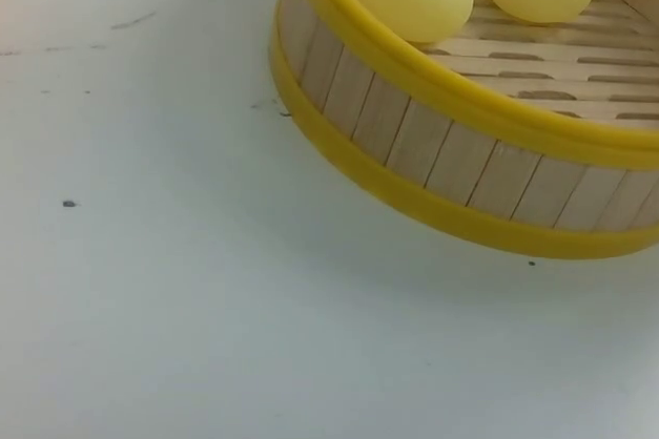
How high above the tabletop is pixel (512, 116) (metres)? Roughly 0.065 m
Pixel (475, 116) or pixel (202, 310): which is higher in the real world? Pixel (475, 116)
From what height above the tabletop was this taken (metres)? Roughly 0.251 m
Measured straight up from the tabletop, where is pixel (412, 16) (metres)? Roughly 0.053 m
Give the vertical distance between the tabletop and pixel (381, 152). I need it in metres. Roughly 0.021 m
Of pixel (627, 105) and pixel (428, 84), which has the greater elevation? Pixel (428, 84)
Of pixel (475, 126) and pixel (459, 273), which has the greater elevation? Pixel (475, 126)
